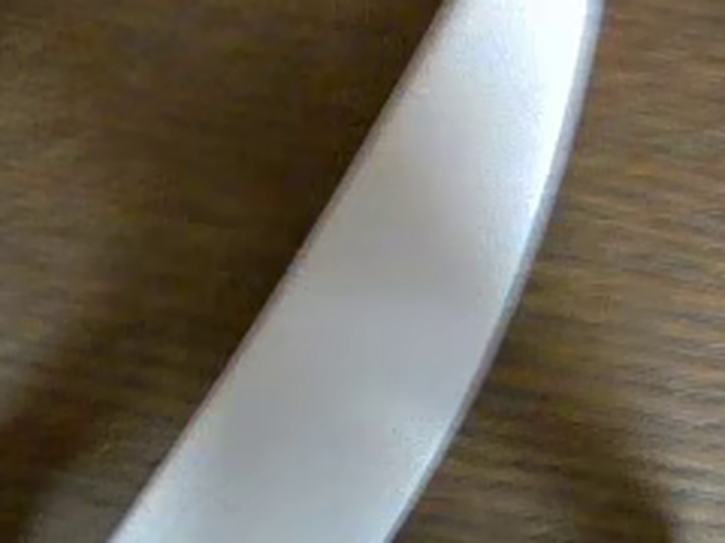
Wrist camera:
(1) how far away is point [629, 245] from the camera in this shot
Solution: Approx. 97 mm.
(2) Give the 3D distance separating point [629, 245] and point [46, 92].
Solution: Approx. 59 mm.
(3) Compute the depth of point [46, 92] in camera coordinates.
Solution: Approx. 94 mm.
